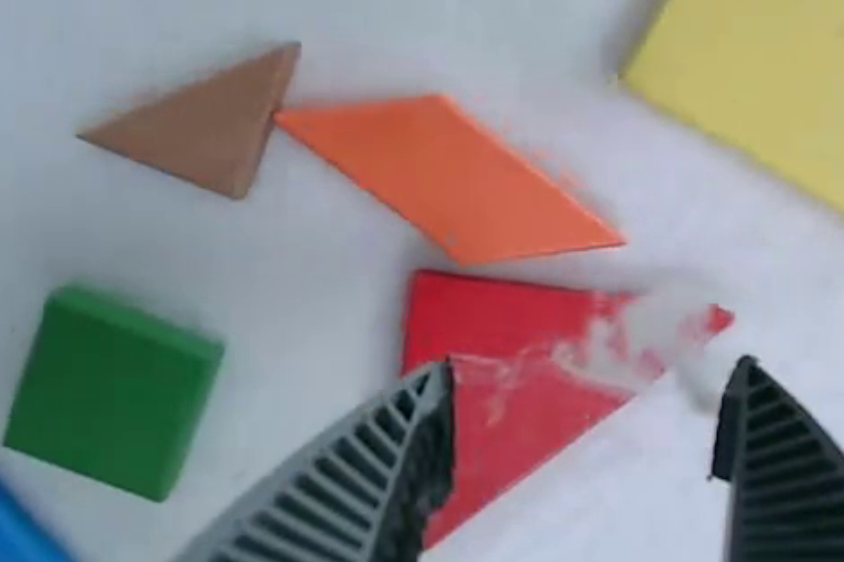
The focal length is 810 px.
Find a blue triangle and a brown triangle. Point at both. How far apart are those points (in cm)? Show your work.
Blue triangle: pixel (0, 543), depth ≈ 17.4 cm
Brown triangle: pixel (198, 124), depth ≈ 16.6 cm
Offset in the image plane ≈ 9.9 cm
Depth offset = 17.4 − 16.6 = 0.8 cm
Straight-line distance = √(offset in the image plane² + depth offset²) = √(9.9² + 0.8²) = 9.9 cm
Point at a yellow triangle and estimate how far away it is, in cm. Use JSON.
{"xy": [771, 49], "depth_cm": 16.6}
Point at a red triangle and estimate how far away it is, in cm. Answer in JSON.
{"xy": [496, 352], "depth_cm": 17.2}
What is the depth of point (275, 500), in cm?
9.4
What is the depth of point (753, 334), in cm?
18.1
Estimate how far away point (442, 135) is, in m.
0.165
